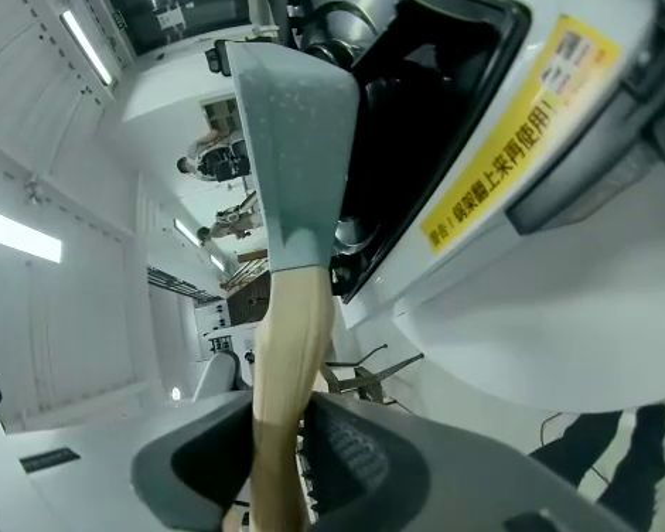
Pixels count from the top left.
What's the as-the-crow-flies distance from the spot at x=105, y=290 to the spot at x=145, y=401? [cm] 133.2 cm.
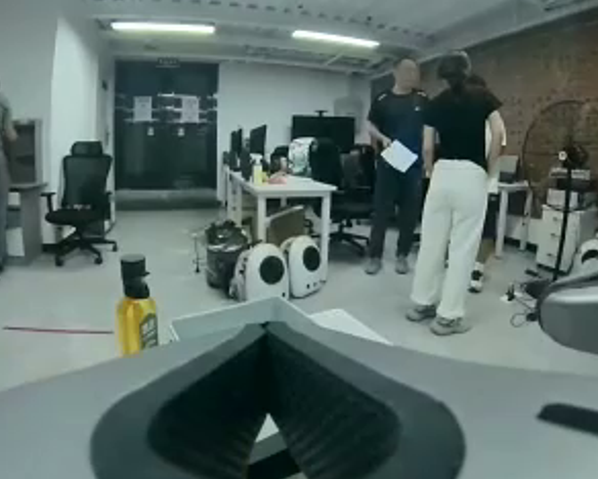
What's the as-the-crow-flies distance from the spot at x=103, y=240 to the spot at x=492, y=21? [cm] 490.7 cm.
